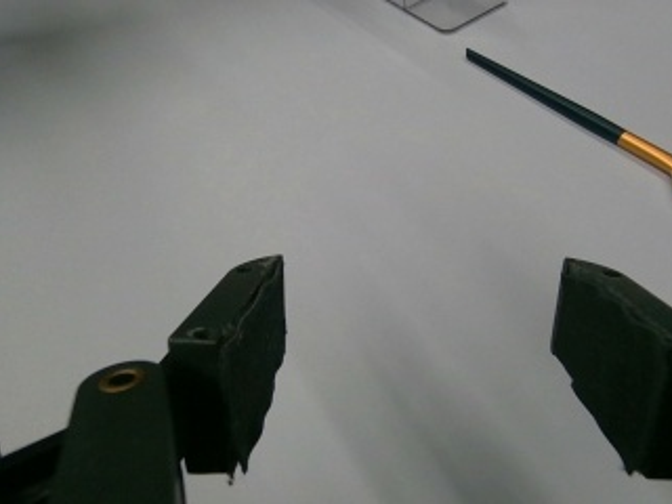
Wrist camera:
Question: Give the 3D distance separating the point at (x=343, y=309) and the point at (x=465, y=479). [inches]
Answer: Estimated: 3.1 in.

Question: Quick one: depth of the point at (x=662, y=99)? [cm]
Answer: Around 22.7 cm.

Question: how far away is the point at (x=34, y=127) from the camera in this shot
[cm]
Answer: 31.0 cm.

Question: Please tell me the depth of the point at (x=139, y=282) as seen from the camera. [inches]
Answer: It's roughly 8.8 in from the lens.

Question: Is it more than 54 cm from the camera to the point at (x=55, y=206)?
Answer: nope

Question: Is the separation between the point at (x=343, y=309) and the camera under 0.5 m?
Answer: yep

